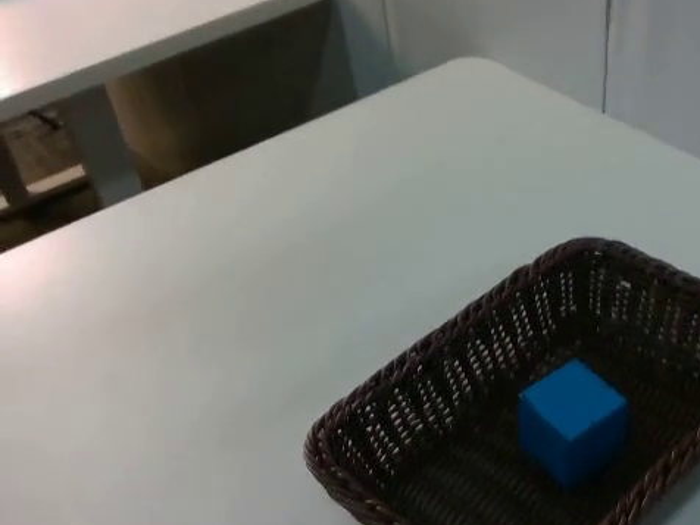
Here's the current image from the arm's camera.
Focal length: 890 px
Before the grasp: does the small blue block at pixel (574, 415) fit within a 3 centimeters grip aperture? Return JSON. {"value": false}
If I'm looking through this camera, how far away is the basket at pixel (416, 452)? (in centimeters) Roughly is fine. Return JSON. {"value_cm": 60}
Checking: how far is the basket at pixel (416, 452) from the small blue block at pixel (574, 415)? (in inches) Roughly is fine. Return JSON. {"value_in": 5}
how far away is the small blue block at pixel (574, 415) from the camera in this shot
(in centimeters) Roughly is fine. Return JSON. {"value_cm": 55}
